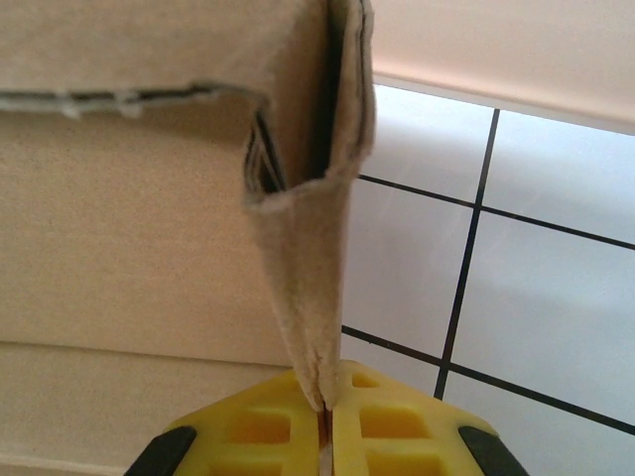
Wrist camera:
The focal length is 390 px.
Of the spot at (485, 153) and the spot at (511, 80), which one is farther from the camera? The more distant is the spot at (511, 80).
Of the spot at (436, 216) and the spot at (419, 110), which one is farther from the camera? The more distant is the spot at (419, 110).
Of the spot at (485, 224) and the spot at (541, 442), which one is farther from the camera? The more distant is the spot at (485, 224).
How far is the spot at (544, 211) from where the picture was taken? Close to 229mm.
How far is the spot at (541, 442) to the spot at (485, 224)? 113mm or so.
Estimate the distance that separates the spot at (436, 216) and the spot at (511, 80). ~151mm
